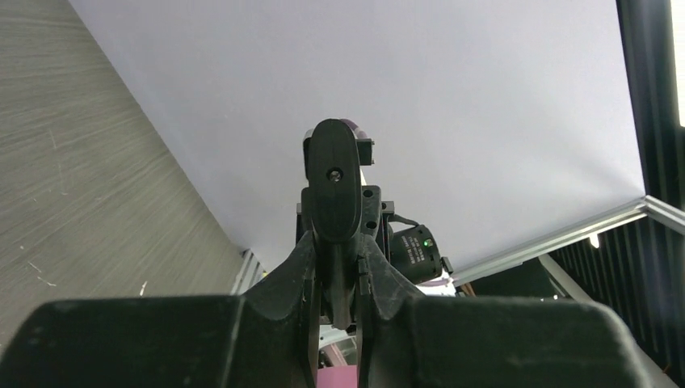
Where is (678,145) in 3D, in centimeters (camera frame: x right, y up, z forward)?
(221.5, 32.8, 227.5)

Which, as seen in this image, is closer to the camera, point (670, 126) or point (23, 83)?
point (23, 83)

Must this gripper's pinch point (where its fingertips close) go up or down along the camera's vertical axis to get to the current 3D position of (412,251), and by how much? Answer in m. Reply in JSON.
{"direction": "down", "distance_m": 0.037}

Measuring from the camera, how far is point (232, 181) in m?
0.781

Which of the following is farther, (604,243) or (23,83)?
(604,243)

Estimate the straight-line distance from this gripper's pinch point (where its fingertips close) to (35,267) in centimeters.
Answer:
41.8

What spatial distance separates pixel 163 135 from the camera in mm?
720

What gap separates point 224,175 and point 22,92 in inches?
14.52

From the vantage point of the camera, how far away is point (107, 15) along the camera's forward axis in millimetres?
642

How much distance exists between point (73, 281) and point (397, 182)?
1.988 ft

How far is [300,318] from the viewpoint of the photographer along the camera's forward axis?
0.064m

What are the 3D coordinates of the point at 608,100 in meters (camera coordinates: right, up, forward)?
(0.569, 0.201, 0.737)

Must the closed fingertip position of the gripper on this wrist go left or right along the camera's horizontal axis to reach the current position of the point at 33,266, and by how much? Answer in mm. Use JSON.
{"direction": "left", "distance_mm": 341}

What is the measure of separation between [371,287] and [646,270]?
405.9cm

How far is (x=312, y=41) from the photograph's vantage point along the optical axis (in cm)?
67.8

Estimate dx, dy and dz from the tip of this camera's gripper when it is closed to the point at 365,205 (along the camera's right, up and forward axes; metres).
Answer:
(0.020, 0.010, 0.113)

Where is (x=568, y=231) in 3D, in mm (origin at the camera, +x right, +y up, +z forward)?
(553, -90, 848)

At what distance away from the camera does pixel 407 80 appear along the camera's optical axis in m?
0.713

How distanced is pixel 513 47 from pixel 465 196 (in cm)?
32.8

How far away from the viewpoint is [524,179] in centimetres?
80.6

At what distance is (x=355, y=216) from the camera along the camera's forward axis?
0.098m

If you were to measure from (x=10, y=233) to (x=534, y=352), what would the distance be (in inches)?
20.22

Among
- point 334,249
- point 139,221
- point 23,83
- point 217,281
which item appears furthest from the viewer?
point 217,281

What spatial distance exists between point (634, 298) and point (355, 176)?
14.471ft

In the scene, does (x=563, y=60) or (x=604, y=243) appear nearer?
(x=563, y=60)

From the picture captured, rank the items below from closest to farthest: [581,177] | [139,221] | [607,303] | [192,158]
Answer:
[139,221] → [192,158] → [581,177] → [607,303]

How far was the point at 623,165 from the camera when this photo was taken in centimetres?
79.6
